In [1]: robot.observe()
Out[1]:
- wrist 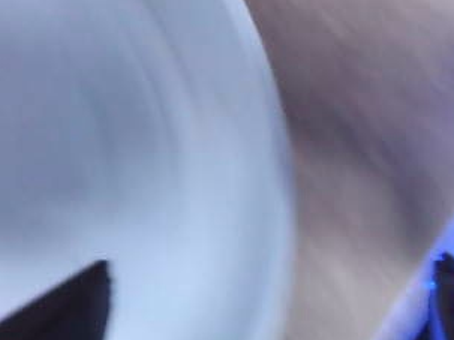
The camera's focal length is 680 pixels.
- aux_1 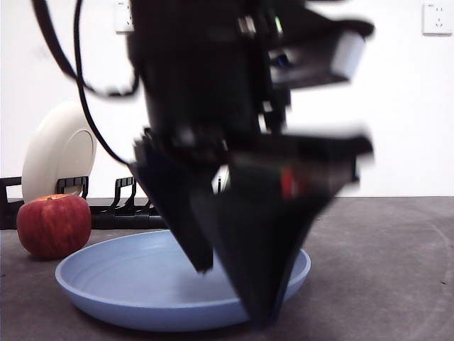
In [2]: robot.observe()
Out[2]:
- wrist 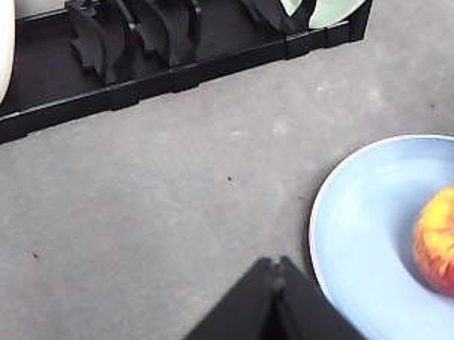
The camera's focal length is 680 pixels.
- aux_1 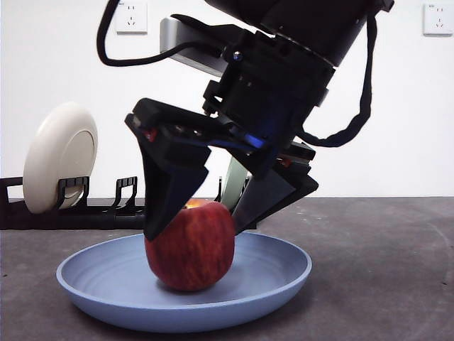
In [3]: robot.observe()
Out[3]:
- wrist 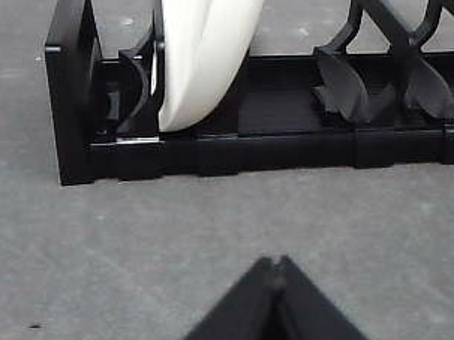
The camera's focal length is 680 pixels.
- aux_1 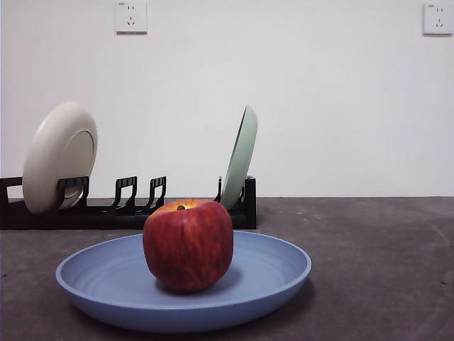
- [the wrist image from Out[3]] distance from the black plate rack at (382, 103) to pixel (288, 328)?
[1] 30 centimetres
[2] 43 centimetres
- 1
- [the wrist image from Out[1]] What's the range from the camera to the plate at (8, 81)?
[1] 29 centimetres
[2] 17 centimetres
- 2
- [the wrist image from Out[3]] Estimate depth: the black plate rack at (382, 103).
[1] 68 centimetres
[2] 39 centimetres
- 2
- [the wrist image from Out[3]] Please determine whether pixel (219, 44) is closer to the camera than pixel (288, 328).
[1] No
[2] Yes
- 1
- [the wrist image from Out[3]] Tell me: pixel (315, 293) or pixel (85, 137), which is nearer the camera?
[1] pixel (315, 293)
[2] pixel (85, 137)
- 1
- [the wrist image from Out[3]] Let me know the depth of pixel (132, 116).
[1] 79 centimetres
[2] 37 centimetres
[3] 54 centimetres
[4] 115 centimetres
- 2
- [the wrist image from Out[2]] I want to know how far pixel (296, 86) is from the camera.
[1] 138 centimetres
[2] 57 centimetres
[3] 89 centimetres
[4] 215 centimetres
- 2
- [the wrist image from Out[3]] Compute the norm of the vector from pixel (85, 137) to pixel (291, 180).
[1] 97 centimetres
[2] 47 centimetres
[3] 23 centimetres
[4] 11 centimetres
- 4
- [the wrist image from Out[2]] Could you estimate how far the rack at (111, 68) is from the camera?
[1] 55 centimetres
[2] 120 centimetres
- 1
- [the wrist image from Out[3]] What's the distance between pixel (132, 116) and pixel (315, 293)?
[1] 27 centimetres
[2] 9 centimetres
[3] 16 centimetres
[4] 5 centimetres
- 1
